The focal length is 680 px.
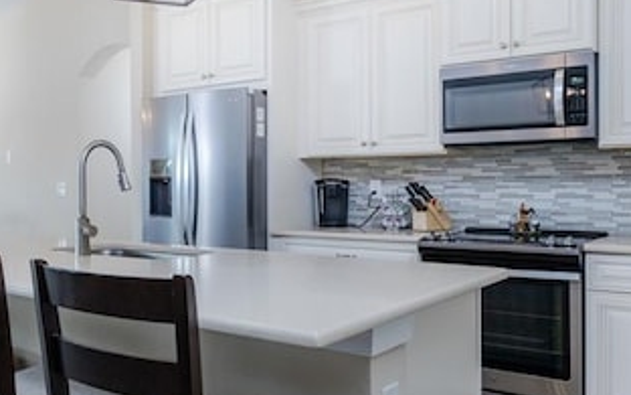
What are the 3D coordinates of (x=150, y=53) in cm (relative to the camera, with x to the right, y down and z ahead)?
(-114, -98, 456)

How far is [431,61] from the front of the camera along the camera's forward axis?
380 centimetres

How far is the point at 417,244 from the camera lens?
3427mm

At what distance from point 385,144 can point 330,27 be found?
81 centimetres

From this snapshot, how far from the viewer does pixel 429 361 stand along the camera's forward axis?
182 cm

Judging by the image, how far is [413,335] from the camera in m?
1.73

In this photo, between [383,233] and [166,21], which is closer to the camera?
[383,233]

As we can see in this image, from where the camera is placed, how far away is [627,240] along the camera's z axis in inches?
129

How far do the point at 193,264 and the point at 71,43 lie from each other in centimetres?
361

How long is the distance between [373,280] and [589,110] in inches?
75.6

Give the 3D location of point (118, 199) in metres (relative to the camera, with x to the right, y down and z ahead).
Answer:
(-1.61, 0.02, 5.34)

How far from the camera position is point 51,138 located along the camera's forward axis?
17.6 ft

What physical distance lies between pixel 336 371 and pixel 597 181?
2516mm

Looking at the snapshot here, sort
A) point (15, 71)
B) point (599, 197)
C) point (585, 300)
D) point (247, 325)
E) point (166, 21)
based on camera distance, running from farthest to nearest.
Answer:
point (15, 71)
point (166, 21)
point (599, 197)
point (585, 300)
point (247, 325)

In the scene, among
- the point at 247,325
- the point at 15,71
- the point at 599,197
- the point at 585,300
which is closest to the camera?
the point at 247,325

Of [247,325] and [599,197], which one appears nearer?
[247,325]

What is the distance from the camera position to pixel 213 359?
69.0 inches

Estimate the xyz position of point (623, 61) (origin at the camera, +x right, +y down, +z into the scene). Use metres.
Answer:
(1.37, -0.61, 3.25)

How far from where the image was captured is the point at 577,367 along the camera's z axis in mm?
3037

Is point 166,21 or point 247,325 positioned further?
point 166,21

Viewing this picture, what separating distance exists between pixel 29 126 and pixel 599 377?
4.62 m

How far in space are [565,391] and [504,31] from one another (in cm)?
171

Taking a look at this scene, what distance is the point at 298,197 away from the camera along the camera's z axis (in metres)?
4.28
